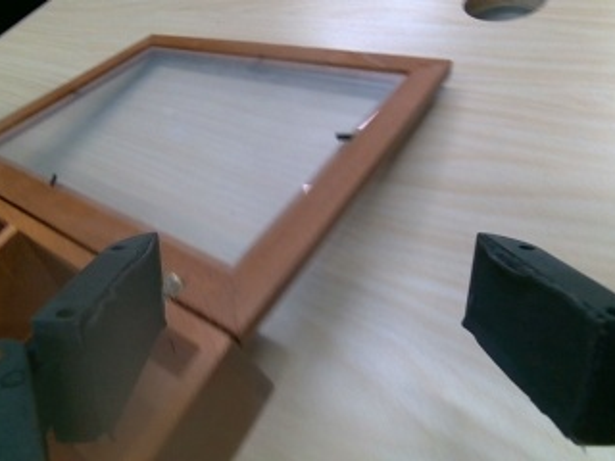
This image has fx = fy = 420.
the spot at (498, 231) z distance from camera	18.7 centimeters
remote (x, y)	no remote in view
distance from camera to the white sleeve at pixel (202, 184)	not found
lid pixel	(323, 210)
